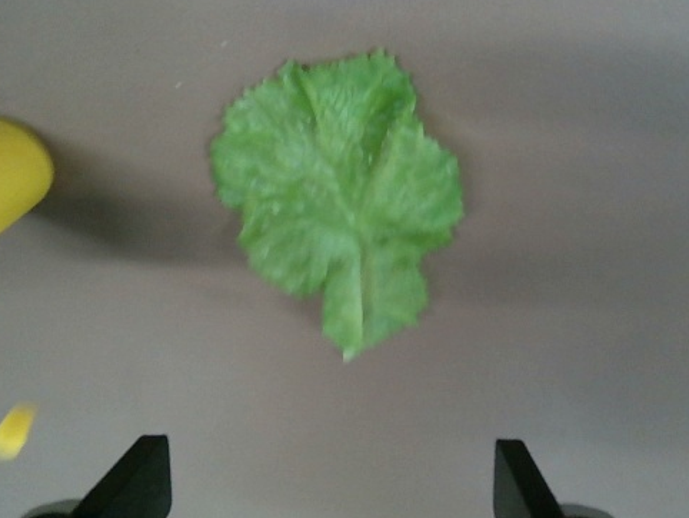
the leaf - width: 108 millimeters
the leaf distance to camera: 268 millimeters
